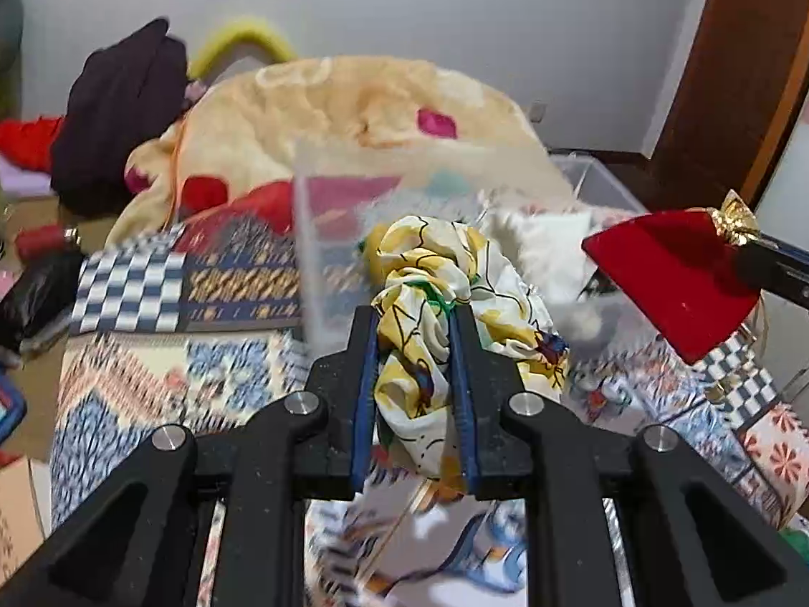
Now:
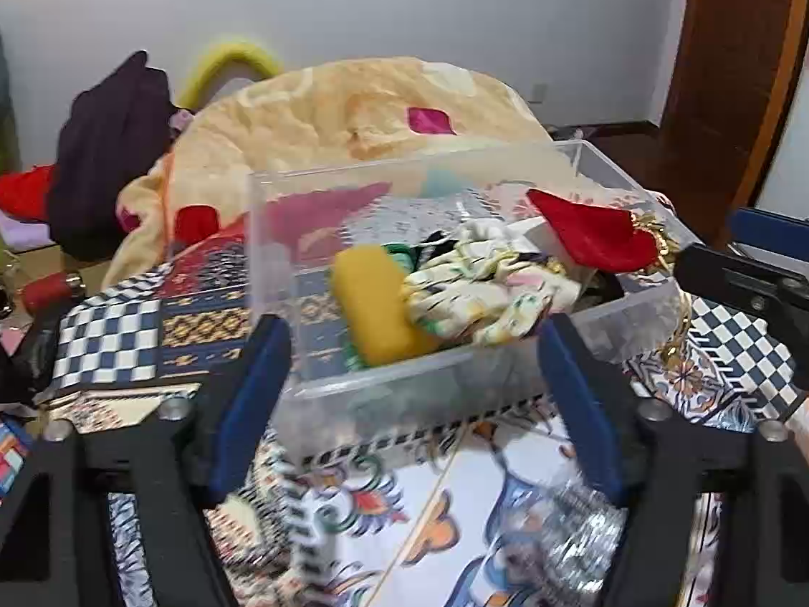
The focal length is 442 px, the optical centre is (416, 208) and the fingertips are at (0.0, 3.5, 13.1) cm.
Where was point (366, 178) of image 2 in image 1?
[378, 169]
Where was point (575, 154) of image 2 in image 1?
[580, 173]
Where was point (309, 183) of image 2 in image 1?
[326, 167]
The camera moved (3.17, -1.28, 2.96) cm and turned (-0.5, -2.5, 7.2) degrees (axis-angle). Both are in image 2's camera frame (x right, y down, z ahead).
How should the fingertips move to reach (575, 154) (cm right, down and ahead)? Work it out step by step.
Match in image 1: (580, 173)
Lens distortion: too large to triangulate
Depth by eye ≈ 33.5 cm
Right of the camera ≈ 12.6 cm
Down from the camera ≈ -4.3 cm
Offset = (right, down, depth) - fingertips = (12.6, -4.3, 33.5) - (0.0, 3.5, 13.1) = (12.6, -7.8, 20.4) cm
Is that point where the fingertips would close? no
